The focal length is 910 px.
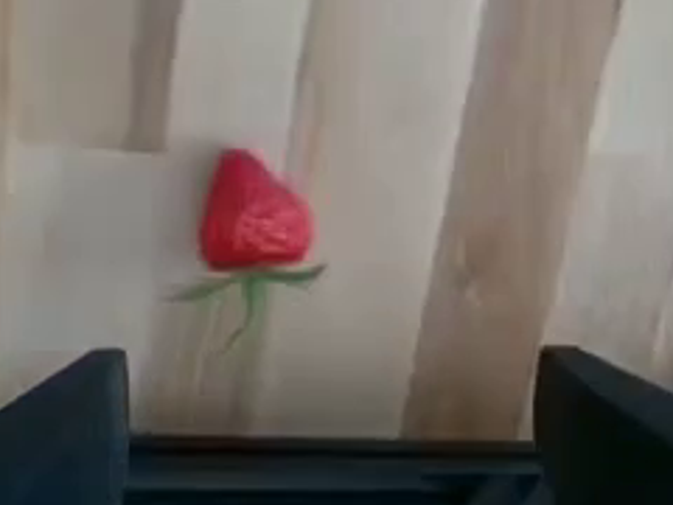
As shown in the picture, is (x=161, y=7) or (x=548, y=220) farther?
(x=548, y=220)

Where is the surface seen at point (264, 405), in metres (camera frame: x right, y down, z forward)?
(-0.024, 0.050, 0.298)

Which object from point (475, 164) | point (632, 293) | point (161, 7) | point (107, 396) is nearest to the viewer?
point (107, 396)

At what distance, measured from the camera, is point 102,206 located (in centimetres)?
26.1

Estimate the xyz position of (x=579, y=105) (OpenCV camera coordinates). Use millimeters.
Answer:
(75, -46, 293)

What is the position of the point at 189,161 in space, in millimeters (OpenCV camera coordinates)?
(-44, -27, 265)

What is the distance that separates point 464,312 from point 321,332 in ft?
0.160

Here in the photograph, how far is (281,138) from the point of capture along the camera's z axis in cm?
27.1

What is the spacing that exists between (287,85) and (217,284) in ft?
0.211

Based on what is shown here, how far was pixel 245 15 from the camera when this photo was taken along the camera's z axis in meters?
0.256

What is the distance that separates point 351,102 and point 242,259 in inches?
2.38

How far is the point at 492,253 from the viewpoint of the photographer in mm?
303

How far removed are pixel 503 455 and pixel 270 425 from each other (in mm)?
82

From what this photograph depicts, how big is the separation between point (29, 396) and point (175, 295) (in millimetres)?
190

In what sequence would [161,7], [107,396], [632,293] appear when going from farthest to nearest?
1. [632,293]
2. [161,7]
3. [107,396]

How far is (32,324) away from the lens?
10.51 inches

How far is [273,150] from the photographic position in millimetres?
271

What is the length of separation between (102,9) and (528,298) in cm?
16.6

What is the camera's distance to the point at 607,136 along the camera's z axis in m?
0.299

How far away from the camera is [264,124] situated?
268 mm

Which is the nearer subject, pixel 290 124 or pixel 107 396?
pixel 107 396

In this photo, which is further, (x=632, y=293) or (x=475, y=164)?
(x=632, y=293)

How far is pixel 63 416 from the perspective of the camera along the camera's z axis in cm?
8.3
